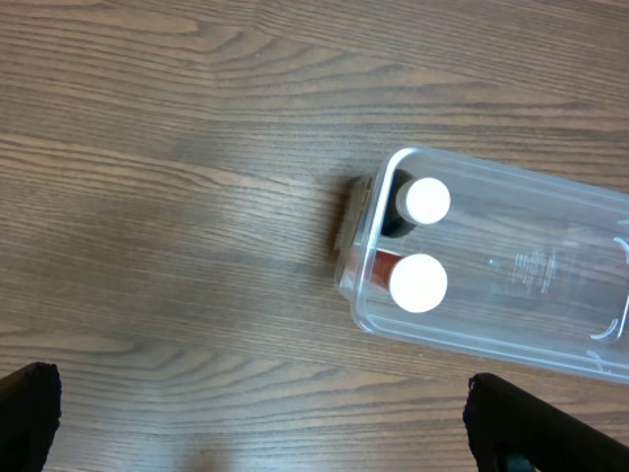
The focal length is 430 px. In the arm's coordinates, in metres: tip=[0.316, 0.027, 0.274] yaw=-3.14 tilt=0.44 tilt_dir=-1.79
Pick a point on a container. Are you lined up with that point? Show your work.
Container: pixel (554, 248)
Where the gripper would land: (226, 265)
Offset right in the picture ≈ 0.315 m
Offset up in the picture ≈ 0.017 m
Picture right, in the arm's axes = (cos(yaw), sin(yaw)) = (cos(-3.14), sin(-3.14)) = (-1.000, -0.002)
Picture up, in the arm's axes = (-sin(yaw), cos(yaw)) = (0.002, -1.000)
Move = offset right × picture right + offset up × picture up = 0.315 × (-1.000, -0.002) + 0.017 × (0.002, -1.000) = (-0.315, -0.018) m
Goal = tip + move = (0.316, 0.027) + (-0.315, -0.018) = (0.001, 0.009) m
Distance to move = √((-0.315)² + (-0.018)²) = 0.316 m
Lined up (within 0.02 m)? 0.316 ≥ 0.02, so no
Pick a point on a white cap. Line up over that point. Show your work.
White cap: pixel (418, 283)
Where the gripper would land: (226, 265)
Offset right in the picture ≈ 0.108 m
Offset up in the picture ≈ 0.003 m
Picture right, in the arm's axes = (cos(yaw), sin(yaw)) = (cos(-3.14), sin(-3.14)) = (-1.000, -0.002)
Picture up, in the arm's axes = (-sin(yaw), cos(yaw)) = (0.002, -1.000)
Move = offset right × picture right + offset up × picture up = 0.108 × (-1.000, -0.002) + 0.003 × (0.002, -1.000) = (-0.108, -0.003) m
Goal = tip + move = (0.316, 0.027) + (-0.108, -0.003) = (0.208, 0.024) m
Distance to move = √((-0.108)² + (-0.003)²) = 0.108 m
Lined up before the move (within 0.02 m)? 0.108 ≥ 0.02, so no
